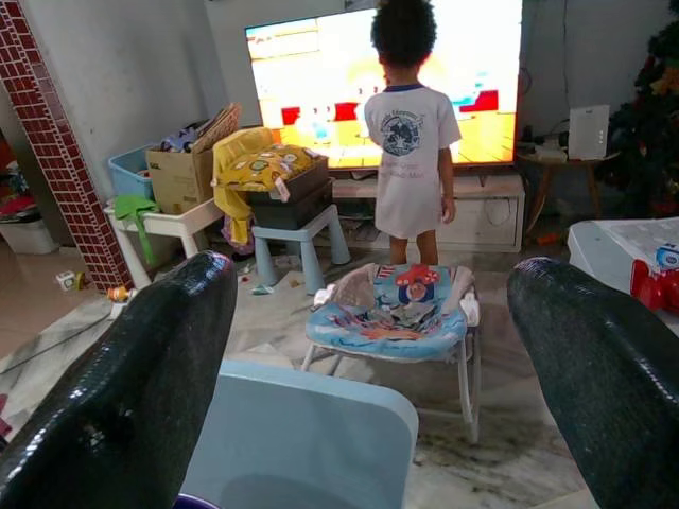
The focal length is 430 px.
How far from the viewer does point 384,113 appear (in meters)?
1.23

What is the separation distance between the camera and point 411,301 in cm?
132.1

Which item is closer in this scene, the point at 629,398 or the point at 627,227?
the point at 629,398

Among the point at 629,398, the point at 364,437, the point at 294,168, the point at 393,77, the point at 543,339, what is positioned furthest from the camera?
the point at 294,168

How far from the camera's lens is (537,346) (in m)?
0.09

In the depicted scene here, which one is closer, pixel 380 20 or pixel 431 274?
pixel 380 20

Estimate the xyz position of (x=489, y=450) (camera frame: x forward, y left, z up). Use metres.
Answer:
(1.015, -0.359, -0.479)

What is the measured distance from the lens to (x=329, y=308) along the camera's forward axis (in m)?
1.10

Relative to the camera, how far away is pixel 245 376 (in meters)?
0.43

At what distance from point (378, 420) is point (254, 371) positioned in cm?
13.5

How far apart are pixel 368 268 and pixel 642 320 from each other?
1349 millimetres

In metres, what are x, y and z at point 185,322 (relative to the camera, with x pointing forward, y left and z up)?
(0.072, 0.026, -0.013)

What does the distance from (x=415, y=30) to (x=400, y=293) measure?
28.82 inches

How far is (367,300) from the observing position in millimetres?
1295

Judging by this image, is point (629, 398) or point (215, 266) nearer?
point (629, 398)

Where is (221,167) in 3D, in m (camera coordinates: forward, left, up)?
(1.595, 0.431, 0.299)

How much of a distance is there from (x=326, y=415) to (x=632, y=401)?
15.00 inches

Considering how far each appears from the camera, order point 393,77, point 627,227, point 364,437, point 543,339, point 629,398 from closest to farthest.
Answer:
point 629,398
point 543,339
point 364,437
point 627,227
point 393,77

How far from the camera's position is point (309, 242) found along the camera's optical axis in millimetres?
1647

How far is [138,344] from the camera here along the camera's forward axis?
0.209ft

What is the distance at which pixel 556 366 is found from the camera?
0.08 meters

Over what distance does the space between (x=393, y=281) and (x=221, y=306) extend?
1300 mm

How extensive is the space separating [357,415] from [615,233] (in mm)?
827
